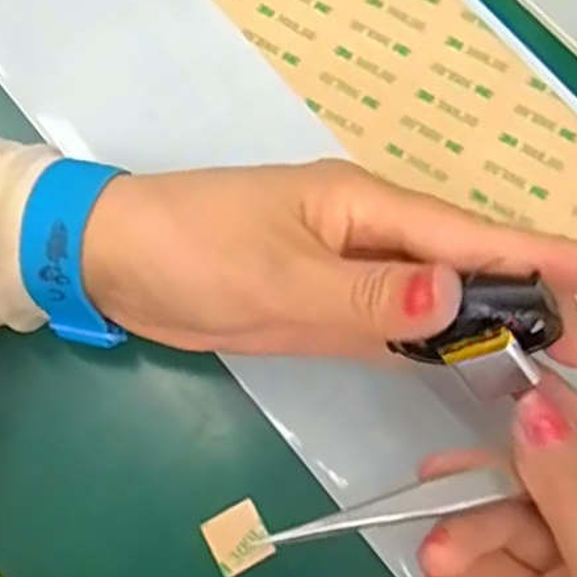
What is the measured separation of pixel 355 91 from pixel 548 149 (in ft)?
0.251

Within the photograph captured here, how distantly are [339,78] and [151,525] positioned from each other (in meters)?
0.196

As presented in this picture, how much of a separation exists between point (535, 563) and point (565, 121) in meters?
0.162

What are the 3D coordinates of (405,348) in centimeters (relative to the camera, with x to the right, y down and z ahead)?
(3.4, 1.7, 24.8)

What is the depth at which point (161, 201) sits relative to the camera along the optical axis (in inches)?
8.85

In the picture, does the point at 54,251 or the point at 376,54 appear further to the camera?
the point at 376,54

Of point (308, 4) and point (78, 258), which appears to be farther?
point (308, 4)

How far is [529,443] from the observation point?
9.08 inches

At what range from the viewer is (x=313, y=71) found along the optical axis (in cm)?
32.2

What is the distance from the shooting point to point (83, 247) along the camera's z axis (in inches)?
9.05

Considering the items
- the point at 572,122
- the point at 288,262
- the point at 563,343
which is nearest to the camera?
the point at 288,262

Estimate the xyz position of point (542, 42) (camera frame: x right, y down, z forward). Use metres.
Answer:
(0.109, -0.105, 0.356)

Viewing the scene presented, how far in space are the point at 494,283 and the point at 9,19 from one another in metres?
0.223

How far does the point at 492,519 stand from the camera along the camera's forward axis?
0.788ft

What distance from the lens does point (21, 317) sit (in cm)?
26.0

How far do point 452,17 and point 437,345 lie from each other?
150mm

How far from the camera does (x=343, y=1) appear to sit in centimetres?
32.9

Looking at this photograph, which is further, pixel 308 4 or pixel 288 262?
pixel 308 4

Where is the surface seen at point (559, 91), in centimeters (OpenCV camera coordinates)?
(10.5, -7.7, 32.5)

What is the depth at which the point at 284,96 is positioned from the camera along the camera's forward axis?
0.320m

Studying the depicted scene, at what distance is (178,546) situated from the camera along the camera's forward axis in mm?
355

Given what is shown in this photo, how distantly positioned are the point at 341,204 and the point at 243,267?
32 mm

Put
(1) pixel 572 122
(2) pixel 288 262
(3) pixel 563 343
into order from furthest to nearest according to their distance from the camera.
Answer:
(1) pixel 572 122
(3) pixel 563 343
(2) pixel 288 262
